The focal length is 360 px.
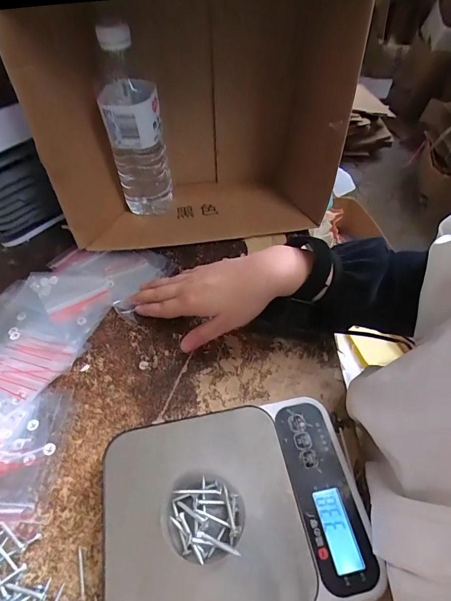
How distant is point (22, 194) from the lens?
0.452 meters

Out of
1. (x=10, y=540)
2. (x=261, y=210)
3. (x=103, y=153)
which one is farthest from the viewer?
(x=261, y=210)

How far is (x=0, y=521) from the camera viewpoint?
0.282m

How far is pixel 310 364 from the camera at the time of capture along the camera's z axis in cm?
36.8

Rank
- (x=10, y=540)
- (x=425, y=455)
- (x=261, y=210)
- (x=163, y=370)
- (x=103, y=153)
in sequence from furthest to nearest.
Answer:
(x=261, y=210), (x=103, y=153), (x=163, y=370), (x=10, y=540), (x=425, y=455)

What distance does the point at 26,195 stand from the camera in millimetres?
455

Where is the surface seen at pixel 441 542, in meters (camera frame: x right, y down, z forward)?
(0.114, 0.128, 0.188)

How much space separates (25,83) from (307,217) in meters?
0.342

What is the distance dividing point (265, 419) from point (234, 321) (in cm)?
9.6

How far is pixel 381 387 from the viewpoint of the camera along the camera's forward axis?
0.268 m

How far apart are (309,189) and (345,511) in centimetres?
36.2

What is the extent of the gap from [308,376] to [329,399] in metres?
0.030

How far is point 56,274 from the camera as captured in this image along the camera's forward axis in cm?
43.0

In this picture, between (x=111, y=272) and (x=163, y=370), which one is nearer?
(x=163, y=370)

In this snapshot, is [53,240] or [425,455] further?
[53,240]

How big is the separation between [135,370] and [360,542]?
0.791ft

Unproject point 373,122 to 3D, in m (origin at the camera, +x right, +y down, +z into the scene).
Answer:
(0.881, -1.059, 2.123)

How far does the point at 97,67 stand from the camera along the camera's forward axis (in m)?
0.374

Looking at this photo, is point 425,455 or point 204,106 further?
point 204,106

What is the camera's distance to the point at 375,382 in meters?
0.278

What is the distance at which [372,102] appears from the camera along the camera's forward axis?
6.535 feet

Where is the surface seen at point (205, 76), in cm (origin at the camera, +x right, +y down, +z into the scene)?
(-2.5, -27.5, 43.9)

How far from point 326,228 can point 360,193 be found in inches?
55.67
